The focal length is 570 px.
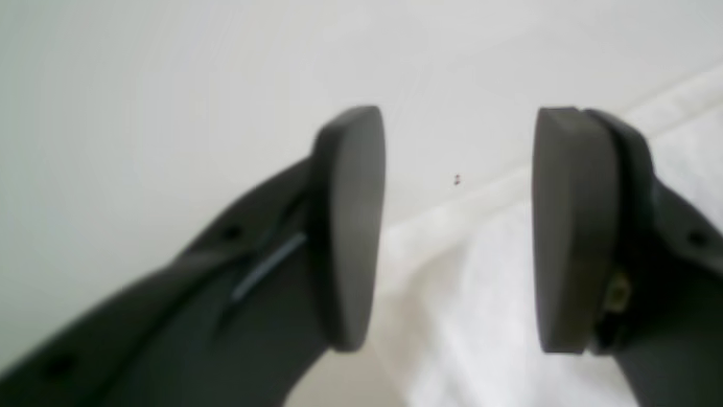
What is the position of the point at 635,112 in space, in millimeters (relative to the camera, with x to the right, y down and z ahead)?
(72, -24, 138)

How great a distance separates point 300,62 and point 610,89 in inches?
3.84

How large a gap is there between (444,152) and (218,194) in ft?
0.26

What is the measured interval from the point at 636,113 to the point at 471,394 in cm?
8.9

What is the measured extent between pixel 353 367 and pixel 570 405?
67 millimetres

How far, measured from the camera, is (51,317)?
0.23m

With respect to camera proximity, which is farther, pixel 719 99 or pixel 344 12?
pixel 344 12

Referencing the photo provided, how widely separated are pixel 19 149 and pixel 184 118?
0.08m

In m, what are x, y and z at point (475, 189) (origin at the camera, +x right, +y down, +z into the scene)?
(0.033, -0.004, 0.161)

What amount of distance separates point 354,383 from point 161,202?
0.302ft

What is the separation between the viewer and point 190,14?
8.12 inches

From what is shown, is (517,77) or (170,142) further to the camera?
(170,142)

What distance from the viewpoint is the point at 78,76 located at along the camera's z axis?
0.746ft

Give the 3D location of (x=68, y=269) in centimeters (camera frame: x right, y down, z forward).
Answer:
(-10.4, 2.4, 23.0)

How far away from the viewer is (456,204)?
0.537 feet

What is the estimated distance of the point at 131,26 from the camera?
0.713ft

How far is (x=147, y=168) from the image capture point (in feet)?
0.70

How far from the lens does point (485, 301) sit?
158 mm

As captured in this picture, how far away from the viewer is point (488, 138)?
158 mm

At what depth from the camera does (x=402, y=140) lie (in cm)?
17.1
